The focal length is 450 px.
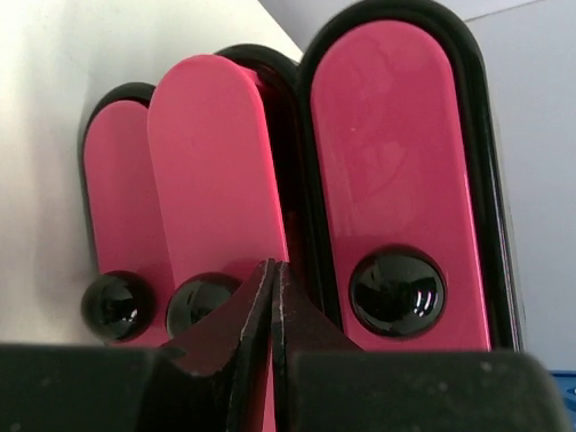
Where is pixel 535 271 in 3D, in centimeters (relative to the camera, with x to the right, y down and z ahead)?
(24.0, 5.4, 42.8)

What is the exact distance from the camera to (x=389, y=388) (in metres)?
0.032

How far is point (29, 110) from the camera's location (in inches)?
7.89

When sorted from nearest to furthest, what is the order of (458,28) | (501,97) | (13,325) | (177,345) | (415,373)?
1. (415,373)
2. (177,345)
3. (458,28)
4. (13,325)
5. (501,97)

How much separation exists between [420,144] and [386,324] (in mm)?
58

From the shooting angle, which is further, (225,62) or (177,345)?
(225,62)

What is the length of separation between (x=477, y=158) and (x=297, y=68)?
0.072 m

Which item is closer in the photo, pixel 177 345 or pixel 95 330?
pixel 177 345

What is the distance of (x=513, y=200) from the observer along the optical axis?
447mm

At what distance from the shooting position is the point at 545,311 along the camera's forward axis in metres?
0.418

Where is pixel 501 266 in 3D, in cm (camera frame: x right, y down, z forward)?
(6.7, 1.6, 13.9)

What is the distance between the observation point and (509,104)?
0.465 meters

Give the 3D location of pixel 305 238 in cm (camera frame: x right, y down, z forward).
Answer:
(0.7, 0.8, 16.8)

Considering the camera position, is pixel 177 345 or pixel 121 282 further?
pixel 121 282

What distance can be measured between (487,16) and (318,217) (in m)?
0.448

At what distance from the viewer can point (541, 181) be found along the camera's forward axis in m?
0.439

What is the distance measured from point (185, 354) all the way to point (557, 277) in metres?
0.441

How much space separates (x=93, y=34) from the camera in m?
0.238

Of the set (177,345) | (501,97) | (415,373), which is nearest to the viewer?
(415,373)

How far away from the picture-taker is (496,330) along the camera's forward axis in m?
0.141

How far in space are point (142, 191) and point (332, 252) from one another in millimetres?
93

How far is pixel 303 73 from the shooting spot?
0.160m

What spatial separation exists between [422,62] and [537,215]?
361mm
